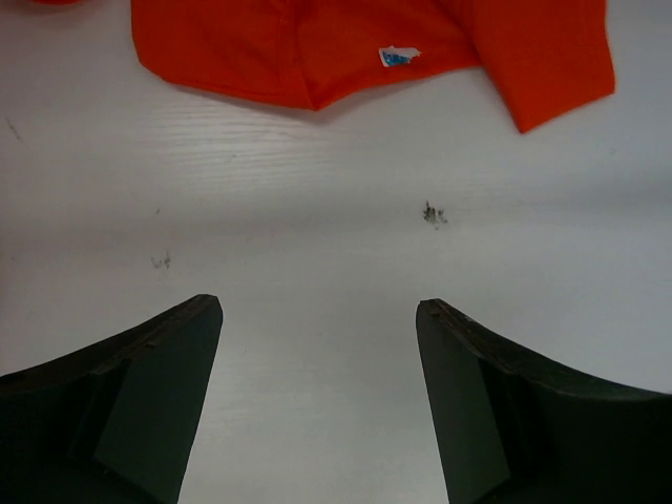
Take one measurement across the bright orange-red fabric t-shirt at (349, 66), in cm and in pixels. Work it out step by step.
True size ≈ 31.2 cm
Edges: (144, 66), (611, 66)
Size in pixels = 611 - 144 = 467 px
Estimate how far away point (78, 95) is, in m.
0.273
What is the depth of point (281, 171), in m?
0.287
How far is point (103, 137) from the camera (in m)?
0.278
